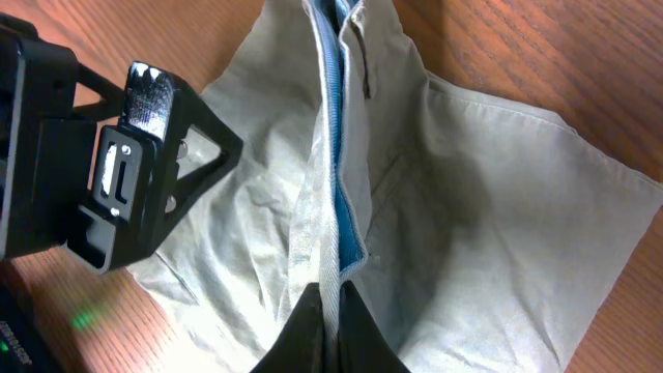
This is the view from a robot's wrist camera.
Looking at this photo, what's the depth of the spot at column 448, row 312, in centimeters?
It's 22.0 cm away.
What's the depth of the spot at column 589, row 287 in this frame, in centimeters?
It's roughly 20.8 cm from the lens.
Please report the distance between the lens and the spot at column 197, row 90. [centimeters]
27.8 cm, roughly.
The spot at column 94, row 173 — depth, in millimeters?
Roughly 110 mm from the viewpoint.
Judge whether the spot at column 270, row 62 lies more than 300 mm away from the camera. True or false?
false
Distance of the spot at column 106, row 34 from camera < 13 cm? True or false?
false
